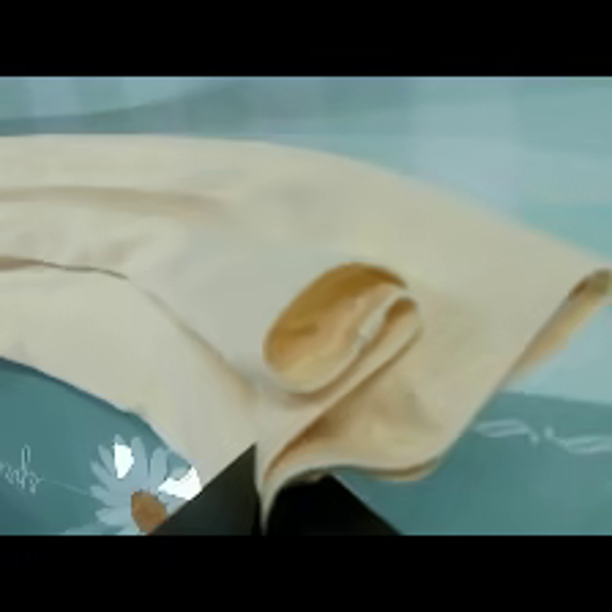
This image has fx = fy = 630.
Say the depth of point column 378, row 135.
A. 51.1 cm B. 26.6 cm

B.

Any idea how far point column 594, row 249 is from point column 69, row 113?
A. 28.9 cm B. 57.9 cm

A.

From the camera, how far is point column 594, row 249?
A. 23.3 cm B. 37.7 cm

A.

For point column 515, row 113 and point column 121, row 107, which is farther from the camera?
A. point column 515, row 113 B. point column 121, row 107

B.

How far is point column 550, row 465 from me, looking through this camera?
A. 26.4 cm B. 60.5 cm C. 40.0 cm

A.

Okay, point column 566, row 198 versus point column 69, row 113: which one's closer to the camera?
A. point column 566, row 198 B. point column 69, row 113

A.

